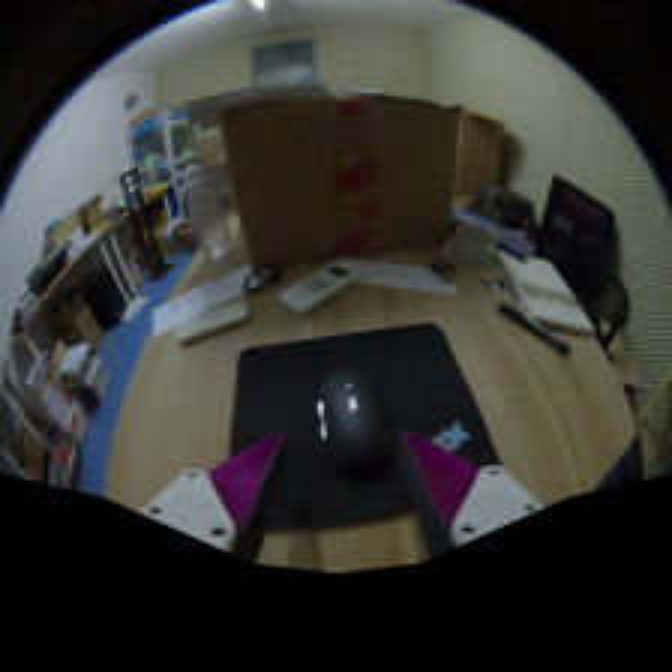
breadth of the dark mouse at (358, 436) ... 5.6 centimetres
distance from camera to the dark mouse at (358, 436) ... 19.5 centimetres
